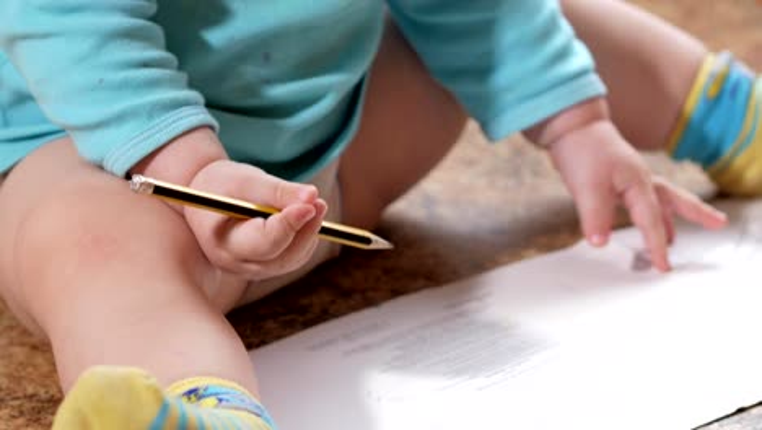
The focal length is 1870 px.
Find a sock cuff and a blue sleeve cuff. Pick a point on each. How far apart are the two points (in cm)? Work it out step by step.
Sock cuff: at (713, 111), depth: about 115.5 cm
Blue sleeve cuff: at (543, 106), depth: about 108.4 cm
Offset in the image plane: about 11.2 cm
Depth offset = 115.5 - 108.4 = 7.1 cm
Distance = sqrt(offset in the image plane^2 + depth offset^2) = sqrt(11.2^2 + 7.1^2) = 13.3 cm
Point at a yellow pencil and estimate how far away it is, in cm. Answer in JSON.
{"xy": [248, 210], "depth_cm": 86.2}
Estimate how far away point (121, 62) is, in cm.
91.4
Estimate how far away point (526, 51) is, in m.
1.086
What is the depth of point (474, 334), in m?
0.995
